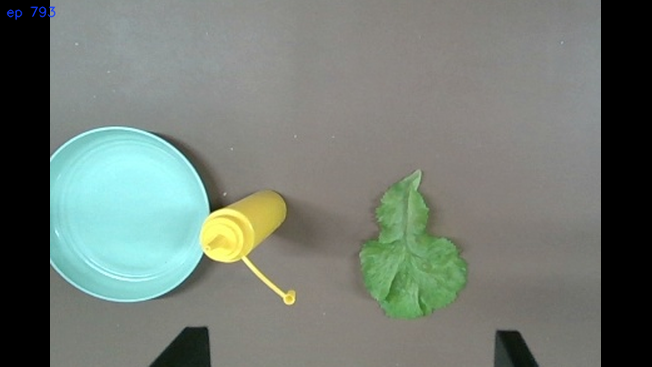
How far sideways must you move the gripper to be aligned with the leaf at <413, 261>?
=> right by 1.7 inches
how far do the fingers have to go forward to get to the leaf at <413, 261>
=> 15.0 inches
